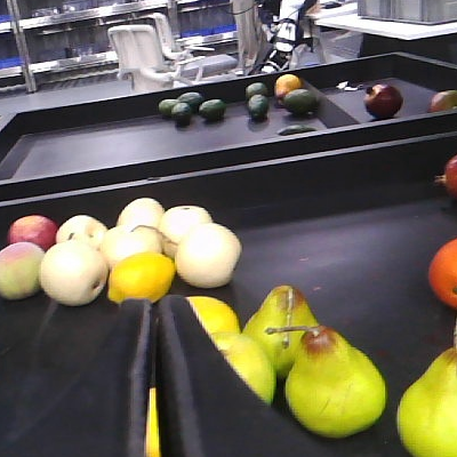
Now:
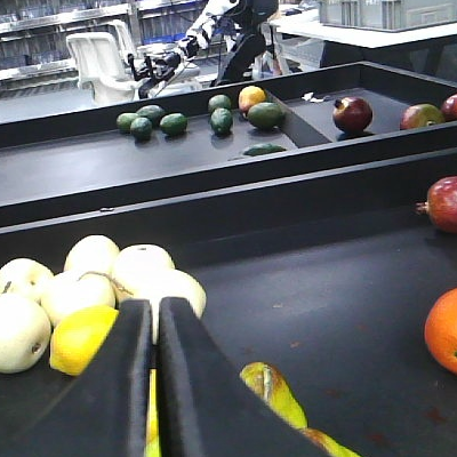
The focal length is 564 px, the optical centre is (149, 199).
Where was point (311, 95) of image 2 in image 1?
[345, 84]
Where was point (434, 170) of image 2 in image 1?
[455, 148]
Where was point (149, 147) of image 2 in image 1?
[189, 130]
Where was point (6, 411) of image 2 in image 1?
[72, 333]
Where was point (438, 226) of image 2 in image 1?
[453, 196]
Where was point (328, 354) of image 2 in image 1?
[346, 295]
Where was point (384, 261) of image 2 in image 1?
[402, 225]
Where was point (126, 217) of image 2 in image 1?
[170, 184]
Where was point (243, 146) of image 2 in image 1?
[278, 128]
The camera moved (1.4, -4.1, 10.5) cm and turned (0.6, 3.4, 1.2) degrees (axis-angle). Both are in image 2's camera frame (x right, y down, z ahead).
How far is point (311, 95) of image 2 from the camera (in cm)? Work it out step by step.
Same point in image 1: (345, 84)
Lens distortion: small
Without the rotation = (345, 84) rotated by (-0.6, -3.4, -1.2) degrees = (306, 89)
Shift in y = 89 - 95 = -6 px, too small to triangulate
Estimated depth ≈ 161.4 cm
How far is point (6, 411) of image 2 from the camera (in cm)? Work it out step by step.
Same point in image 1: (72, 333)
Lens distortion: small
Without the rotation = (72, 333) rotated by (-0.6, -3.4, -1.2) degrees = (40, 343)
Shift in y = 343 - 411 = -68 px
Pixels from centre = 343 - 199 = 144 px
Depth = (focal length · move down - pixels from centre · move ahead) / shift = (564 · (-4.1) - 144 · 10.5) / (-68) = (-2312.4 - 1512) / (-68) = -3824.4 / (-68) = 56.2 cm
